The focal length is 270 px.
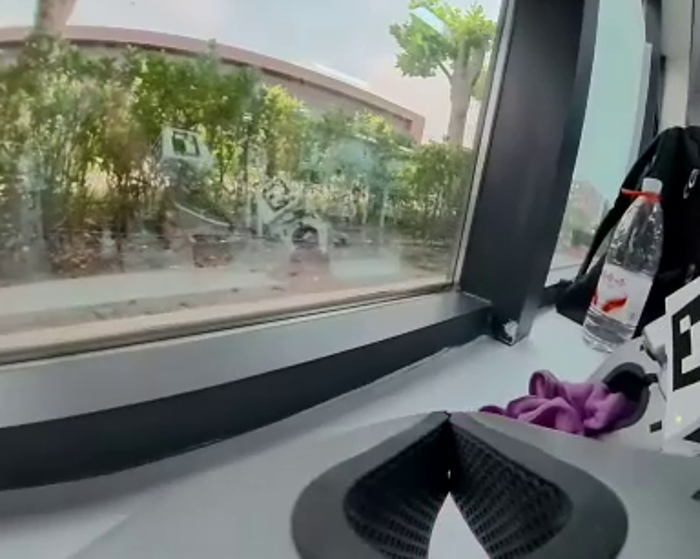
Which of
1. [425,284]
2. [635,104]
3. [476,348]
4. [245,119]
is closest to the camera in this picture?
[245,119]

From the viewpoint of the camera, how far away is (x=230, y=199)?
0.797ft

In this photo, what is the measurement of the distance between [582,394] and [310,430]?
0.222 metres

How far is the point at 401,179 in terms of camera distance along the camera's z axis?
0.321 metres

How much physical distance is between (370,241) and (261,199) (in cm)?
13.1

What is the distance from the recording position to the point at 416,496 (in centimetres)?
7.8

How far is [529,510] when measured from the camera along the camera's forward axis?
5.0 cm

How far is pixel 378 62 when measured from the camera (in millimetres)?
255

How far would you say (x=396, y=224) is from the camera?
1.113 ft

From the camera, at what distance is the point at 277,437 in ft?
0.670

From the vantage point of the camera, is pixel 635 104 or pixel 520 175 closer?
pixel 520 175

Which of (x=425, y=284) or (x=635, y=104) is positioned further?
(x=635, y=104)

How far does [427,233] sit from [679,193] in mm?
464

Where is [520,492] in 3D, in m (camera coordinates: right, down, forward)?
(0.042, 0.060, 0.054)

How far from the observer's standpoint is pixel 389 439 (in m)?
0.083

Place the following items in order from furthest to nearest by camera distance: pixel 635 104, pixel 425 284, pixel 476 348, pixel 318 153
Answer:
pixel 635 104, pixel 425 284, pixel 476 348, pixel 318 153

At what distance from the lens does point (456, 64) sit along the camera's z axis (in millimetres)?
294

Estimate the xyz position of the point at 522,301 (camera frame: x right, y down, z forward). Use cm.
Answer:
(22.6, 3.1, 31.7)

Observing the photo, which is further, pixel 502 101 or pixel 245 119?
pixel 502 101

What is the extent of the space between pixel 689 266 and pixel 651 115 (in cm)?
179.8

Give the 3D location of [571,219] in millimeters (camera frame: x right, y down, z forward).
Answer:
(684, -200, 669)

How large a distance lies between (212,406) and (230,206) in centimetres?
15.9

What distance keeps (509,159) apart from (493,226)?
9.9 centimetres
